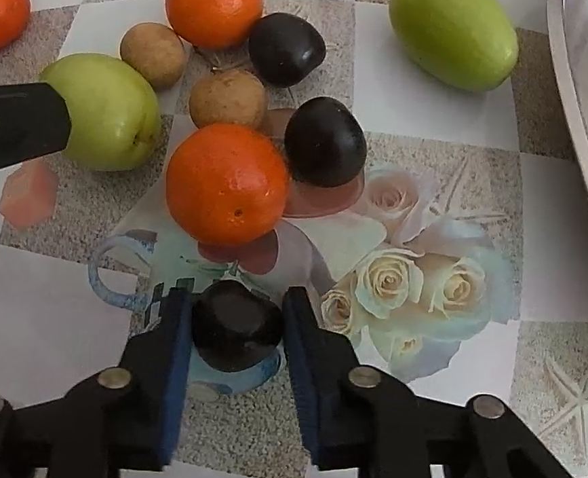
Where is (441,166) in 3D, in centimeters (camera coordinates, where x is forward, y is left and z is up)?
(13.8, -5.2, 2.4)

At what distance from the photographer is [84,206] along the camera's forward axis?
13.9 cm

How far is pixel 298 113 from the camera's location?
12.2cm

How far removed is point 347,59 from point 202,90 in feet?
0.194

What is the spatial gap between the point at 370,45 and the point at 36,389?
7.23 inches

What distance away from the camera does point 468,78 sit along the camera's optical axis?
123 millimetres

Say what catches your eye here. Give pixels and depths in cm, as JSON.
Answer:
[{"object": "green fruit", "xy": [106, 109], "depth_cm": 11.2}, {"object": "dark plum", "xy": [234, 326], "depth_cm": 11.2}]

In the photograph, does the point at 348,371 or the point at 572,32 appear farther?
the point at 572,32

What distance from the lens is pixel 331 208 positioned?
0.136 m

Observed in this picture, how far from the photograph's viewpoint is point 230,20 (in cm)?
12.6

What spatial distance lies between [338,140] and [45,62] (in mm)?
141

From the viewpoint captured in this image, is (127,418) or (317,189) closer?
(127,418)

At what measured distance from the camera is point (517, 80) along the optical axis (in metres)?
0.143

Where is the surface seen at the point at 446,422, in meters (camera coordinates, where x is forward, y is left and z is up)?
(0.076, -0.032, -0.038)

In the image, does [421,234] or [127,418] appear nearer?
[127,418]

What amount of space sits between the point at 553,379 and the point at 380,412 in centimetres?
9.4

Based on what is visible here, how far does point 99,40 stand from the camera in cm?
15.4

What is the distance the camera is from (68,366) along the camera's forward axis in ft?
0.420
